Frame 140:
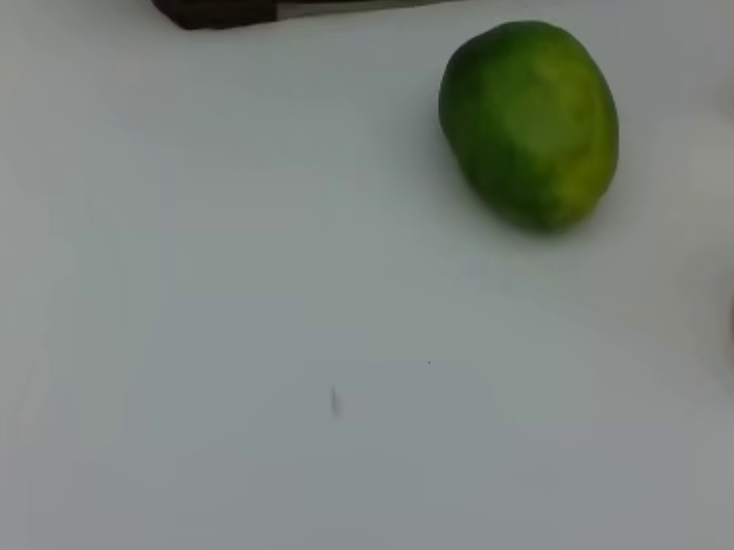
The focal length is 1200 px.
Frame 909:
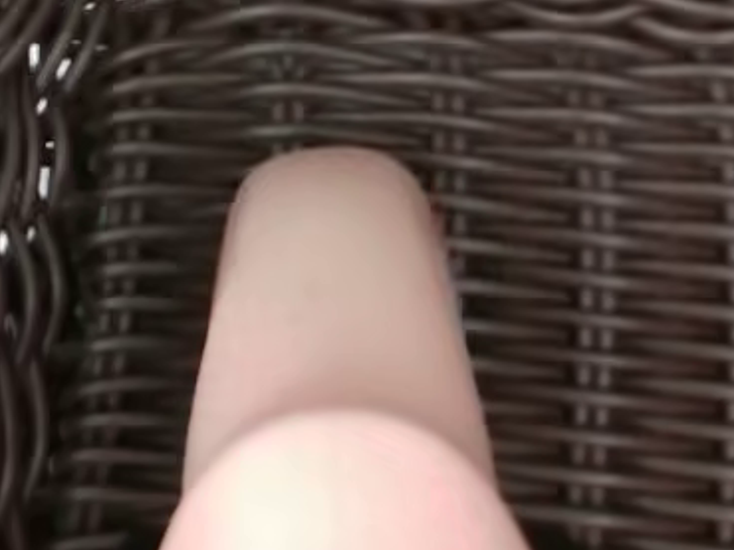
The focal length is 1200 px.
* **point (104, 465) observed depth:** 18 cm
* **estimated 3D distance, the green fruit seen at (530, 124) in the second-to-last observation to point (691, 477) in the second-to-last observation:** 14 cm
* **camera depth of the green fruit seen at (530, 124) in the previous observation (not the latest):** 44 cm
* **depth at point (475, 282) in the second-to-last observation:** 46 cm
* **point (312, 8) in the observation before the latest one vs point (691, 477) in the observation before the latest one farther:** point (312, 8) in the observation before the latest one
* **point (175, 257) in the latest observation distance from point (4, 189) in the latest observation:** 3 cm
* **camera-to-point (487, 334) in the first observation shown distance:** 44 cm
